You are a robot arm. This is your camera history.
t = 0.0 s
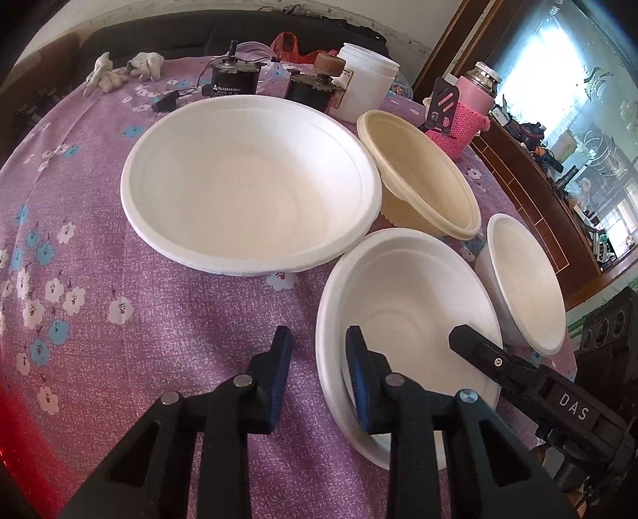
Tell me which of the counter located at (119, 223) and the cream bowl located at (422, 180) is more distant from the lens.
the cream bowl

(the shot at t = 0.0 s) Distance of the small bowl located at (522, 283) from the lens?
22.0 centimeters

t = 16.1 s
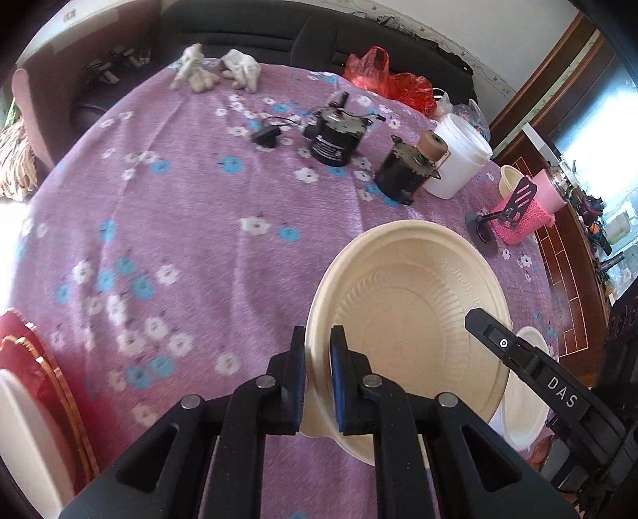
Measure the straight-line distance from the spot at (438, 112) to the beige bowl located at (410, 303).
112.8 centimeters

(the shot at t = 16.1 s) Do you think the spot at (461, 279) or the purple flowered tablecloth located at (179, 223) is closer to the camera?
the spot at (461, 279)

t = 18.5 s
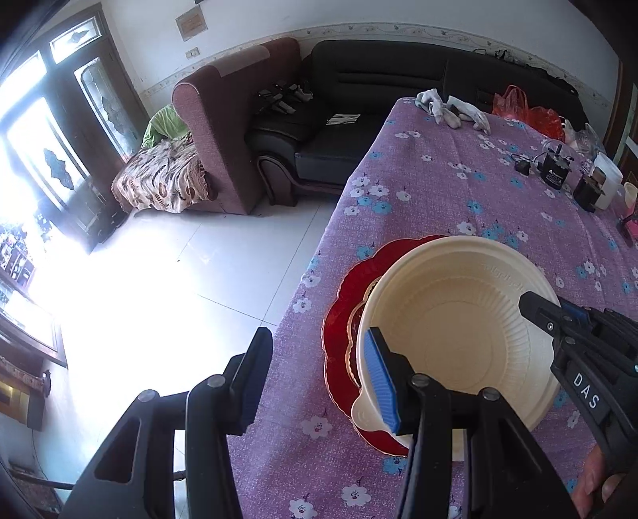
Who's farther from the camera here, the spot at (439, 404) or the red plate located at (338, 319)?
the red plate located at (338, 319)

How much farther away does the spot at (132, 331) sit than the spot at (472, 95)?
28.6 centimeters

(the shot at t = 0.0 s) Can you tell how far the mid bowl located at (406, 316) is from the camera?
15.2 centimeters

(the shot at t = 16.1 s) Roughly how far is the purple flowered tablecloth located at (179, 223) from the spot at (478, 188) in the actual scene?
49.1 centimeters

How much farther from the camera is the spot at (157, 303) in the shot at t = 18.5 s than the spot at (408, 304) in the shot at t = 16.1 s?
108.6 centimeters

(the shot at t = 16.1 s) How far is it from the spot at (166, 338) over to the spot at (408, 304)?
18.4 centimeters

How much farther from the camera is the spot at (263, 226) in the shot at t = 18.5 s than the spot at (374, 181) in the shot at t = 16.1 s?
112.1 centimeters

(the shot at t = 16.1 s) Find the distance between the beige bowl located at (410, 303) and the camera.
16.4 centimeters

